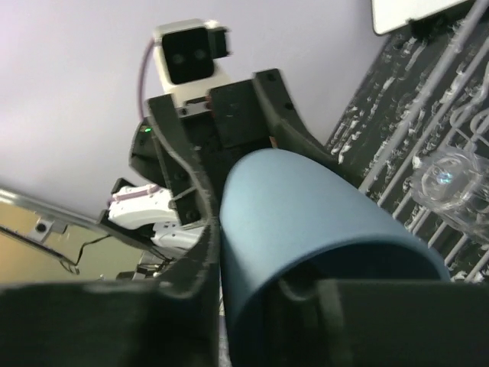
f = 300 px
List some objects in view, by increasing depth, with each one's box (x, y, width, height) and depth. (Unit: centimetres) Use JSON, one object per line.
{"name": "clear plastic cup", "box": [411, 147, 78, 96], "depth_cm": 27.6}
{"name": "metal wire rack", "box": [358, 0, 131, 282], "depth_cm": 42.7}
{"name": "white board", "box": [0, 0, 384, 219], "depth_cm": 70.6}

